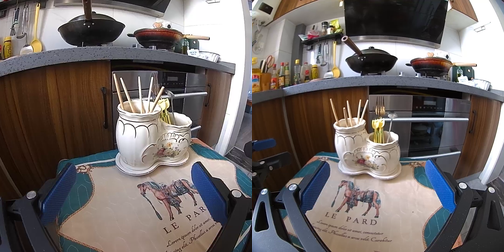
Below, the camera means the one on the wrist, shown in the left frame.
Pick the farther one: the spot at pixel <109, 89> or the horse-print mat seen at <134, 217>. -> the spot at pixel <109, 89>
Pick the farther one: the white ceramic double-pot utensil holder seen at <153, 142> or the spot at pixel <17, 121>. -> the spot at pixel <17, 121>
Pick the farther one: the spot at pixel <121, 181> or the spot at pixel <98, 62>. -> the spot at pixel <98, 62>
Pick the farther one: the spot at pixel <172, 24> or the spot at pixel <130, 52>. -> the spot at pixel <172, 24>
